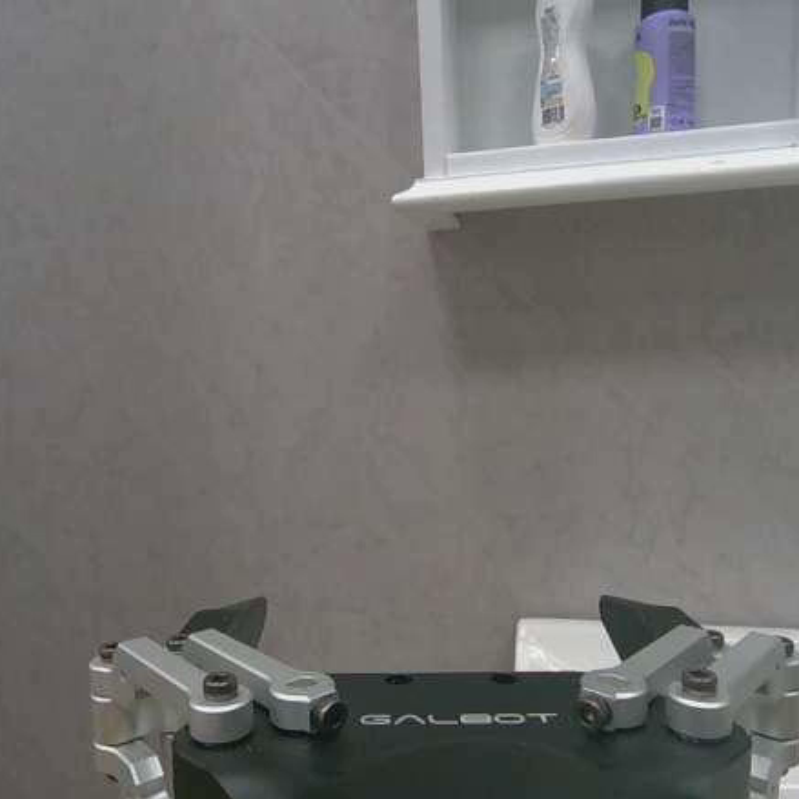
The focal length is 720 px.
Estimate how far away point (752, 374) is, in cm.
60.5
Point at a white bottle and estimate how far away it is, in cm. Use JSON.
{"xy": [563, 101], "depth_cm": 52.2}
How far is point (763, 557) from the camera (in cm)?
62.7
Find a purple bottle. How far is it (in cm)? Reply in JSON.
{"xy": [663, 104], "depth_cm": 53.0}
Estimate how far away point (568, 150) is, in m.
0.514
